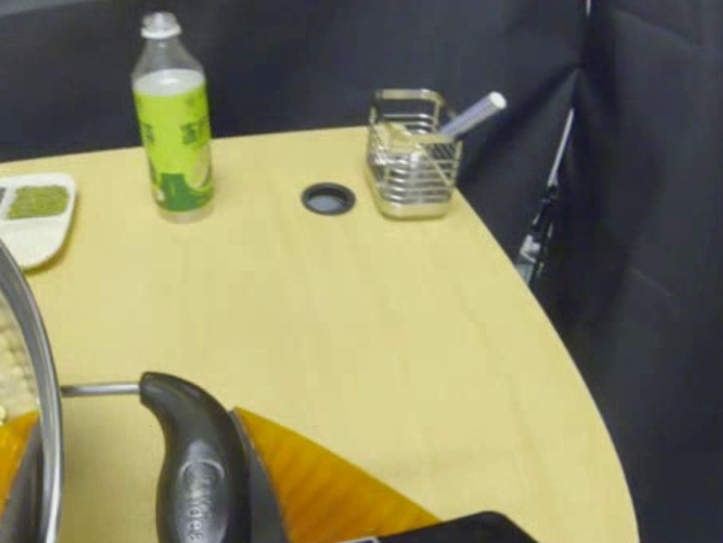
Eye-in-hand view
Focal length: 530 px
Can you tell how far the pale wooden bench at 384,335 is from the camera?
Answer: 396 millimeters
which one is more distant pixel 359,310 or pixel 81,406
Answer: Pixel 359,310
Less than 2000 millimeters between the lens and pixel 495,71?
Answer: Yes
Find which of pixel 437,332 and pixel 105,414 lies farther from the camera.
Answer: Pixel 437,332
